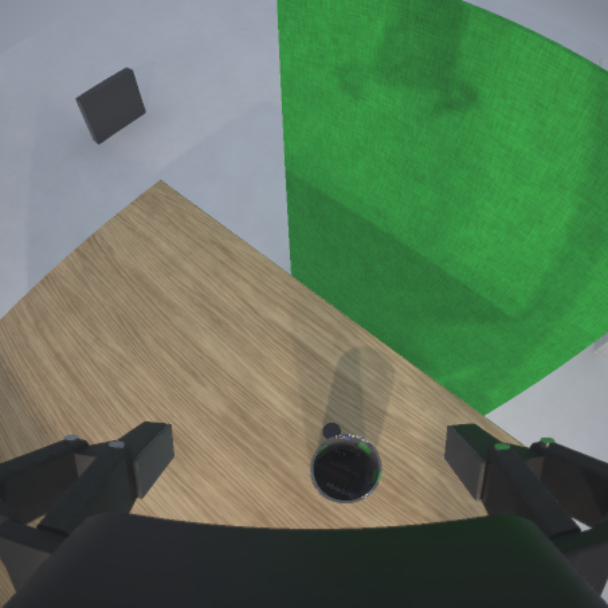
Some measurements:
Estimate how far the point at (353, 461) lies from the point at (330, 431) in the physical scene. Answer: 4.6 centimeters
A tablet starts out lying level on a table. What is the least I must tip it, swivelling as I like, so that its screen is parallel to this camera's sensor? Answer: 28 deg
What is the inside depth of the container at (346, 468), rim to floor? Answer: 8.4 centimeters
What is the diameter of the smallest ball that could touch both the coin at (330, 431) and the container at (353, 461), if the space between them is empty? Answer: 1.0 centimeters
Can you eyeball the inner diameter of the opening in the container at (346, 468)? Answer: 6.5 centimeters
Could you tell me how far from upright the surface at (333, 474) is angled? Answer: 90 deg
